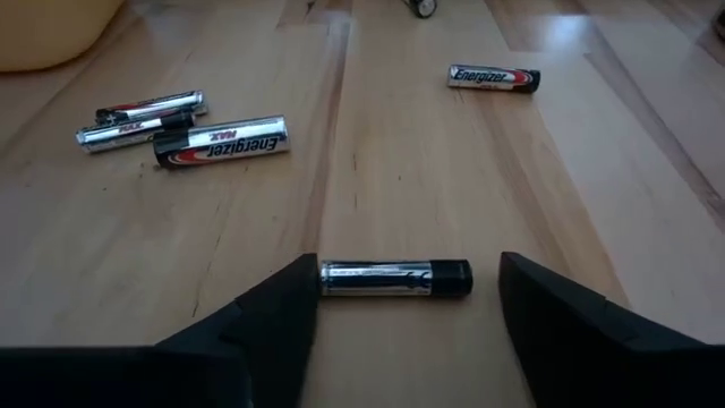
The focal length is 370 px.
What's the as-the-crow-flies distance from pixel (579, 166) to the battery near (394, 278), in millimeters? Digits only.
94
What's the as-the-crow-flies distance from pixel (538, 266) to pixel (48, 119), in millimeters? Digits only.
205
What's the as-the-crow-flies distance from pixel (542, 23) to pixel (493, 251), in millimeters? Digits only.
183
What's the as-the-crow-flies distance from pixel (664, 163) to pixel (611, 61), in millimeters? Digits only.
82
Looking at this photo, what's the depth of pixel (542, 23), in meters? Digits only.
0.230
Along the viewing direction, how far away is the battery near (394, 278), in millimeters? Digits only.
106
